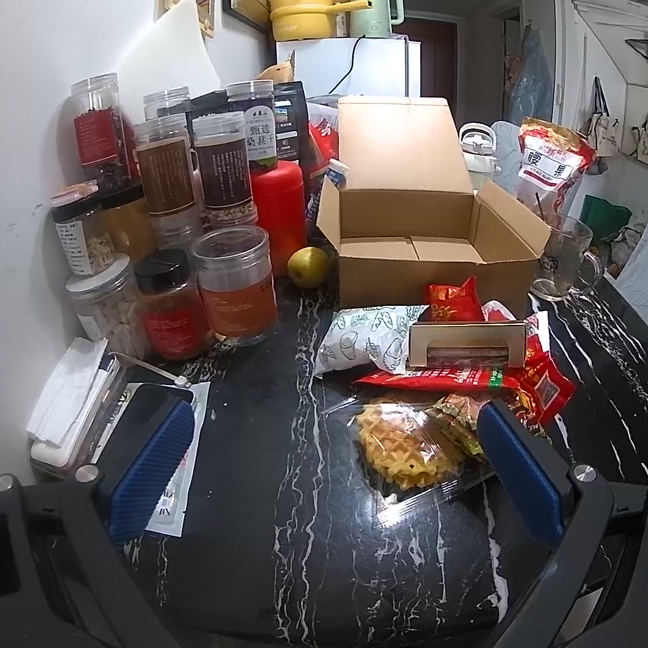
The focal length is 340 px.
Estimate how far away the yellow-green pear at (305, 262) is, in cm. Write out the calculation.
Physical span ≈ 5.3 cm
Edges: (296, 251), (322, 283)
Apparent span = √((322 − 296)² + (283 − 251)²) = 41 px
Distance = focal length × physical span ÷ apparent span = 340 × 5.3 ÷ 41 = 44.0 cm
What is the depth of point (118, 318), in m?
0.314
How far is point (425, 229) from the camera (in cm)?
57.0
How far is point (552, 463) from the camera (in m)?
0.068
